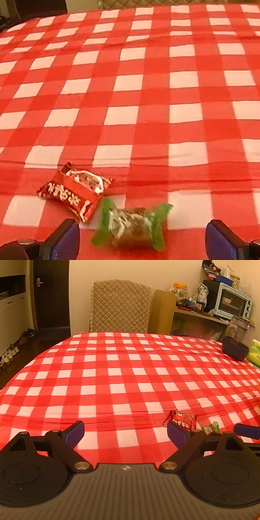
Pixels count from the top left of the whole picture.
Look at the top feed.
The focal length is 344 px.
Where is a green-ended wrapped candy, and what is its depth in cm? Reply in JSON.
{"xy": [135, 226], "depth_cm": 19.1}
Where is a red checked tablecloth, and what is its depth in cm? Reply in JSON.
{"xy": [189, 102], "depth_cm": 30.2}
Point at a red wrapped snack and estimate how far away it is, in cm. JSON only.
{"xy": [75, 190], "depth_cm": 21.8}
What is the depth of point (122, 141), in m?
0.27
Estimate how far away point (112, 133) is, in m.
0.28
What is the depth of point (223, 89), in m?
0.31
